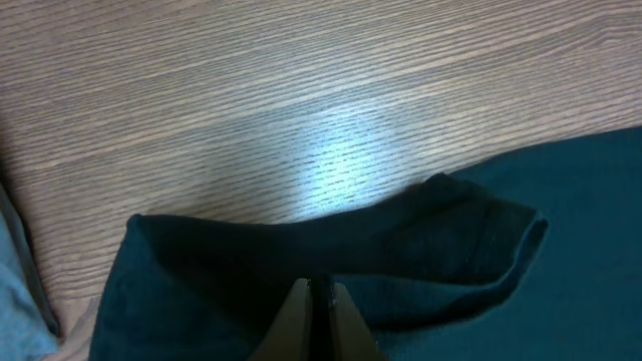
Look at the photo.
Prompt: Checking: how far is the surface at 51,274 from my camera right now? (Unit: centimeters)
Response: 20.8 cm from the camera.

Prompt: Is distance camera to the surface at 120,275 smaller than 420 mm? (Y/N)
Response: Y.

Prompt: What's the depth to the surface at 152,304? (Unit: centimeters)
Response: 20.6 cm or so.

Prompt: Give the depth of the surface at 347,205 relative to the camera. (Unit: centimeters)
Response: It's roughly 22.9 cm from the lens.

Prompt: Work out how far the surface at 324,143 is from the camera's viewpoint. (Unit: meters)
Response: Depth: 0.230 m.

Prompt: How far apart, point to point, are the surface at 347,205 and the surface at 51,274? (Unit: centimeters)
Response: Somewhere around 19.8 cm.

